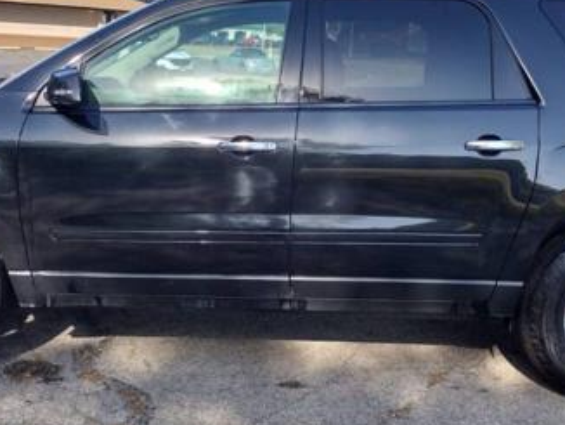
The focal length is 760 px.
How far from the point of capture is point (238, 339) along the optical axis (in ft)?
13.4

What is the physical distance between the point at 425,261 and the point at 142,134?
4.54ft

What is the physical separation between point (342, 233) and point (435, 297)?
1.78 feet

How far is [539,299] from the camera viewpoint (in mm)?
3461

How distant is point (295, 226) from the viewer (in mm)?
3408

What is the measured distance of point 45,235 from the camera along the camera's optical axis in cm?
345

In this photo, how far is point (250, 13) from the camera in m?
3.52

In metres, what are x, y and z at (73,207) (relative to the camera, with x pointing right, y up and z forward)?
(-0.94, 0.02, 3.42)

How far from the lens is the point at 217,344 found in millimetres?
4003

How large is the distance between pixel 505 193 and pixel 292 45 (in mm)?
1157

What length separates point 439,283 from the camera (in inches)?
137

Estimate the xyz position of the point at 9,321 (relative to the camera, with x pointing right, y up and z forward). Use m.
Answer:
(-1.52, -0.61, 4.23)

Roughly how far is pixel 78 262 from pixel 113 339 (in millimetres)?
702

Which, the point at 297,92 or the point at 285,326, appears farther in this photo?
the point at 285,326

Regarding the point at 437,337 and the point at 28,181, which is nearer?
the point at 28,181

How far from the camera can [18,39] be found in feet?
177

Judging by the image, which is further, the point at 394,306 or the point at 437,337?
the point at 437,337

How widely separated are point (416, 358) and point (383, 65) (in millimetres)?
1532

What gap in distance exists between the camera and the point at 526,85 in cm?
340

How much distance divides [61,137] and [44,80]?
29 centimetres

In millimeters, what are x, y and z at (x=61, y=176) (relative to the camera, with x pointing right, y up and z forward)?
(-985, 162, 3400)
